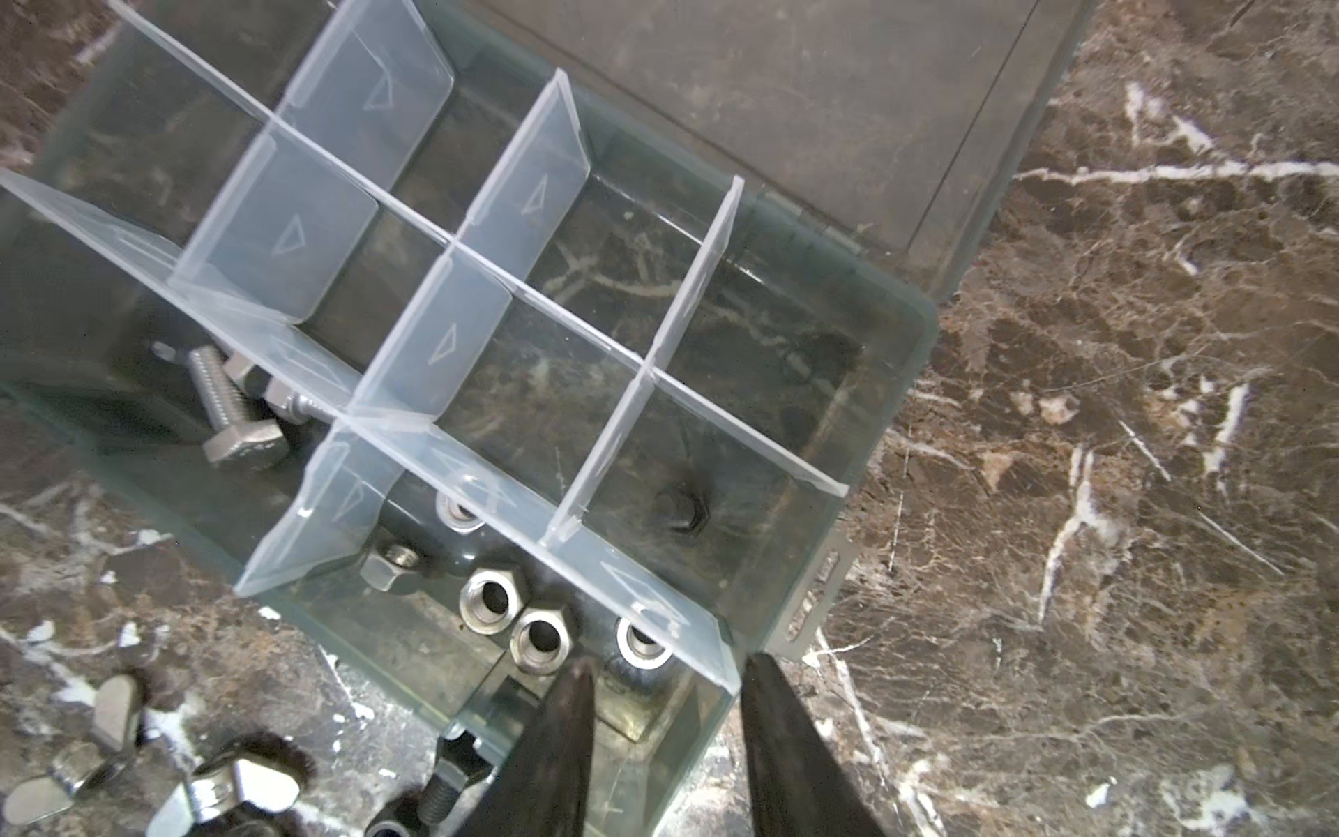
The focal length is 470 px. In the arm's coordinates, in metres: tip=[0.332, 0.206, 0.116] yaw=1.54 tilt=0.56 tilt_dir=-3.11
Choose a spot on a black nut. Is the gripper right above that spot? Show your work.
Black nut: at (680, 511)
Where the gripper would land: (674, 567)
Error right in the picture ≈ 0.002 m
Error up in the picture ≈ 0.021 m
Picture right, in the arm's axes = (cos(yaw), sin(yaw)) = (cos(1.54), sin(1.54)) = (0.031, 1.000)
Picture up, in the arm's axes = (-sin(yaw), cos(yaw)) = (-1.000, 0.031)
Move = error right × picture right + error up × picture up = 0.002 × (0.031, 1.000) + 0.021 × (-1.000, 0.031) = (-0.021, 0.003) m
Target = tip + move = (0.332, 0.206) + (-0.021, 0.003) = (0.311, 0.209) m
Distance to move = √((-0.021)² + 0.003²) = 0.021 m
Lined up (within 0.02 m)? 0.021 ≥ 0.02, so no
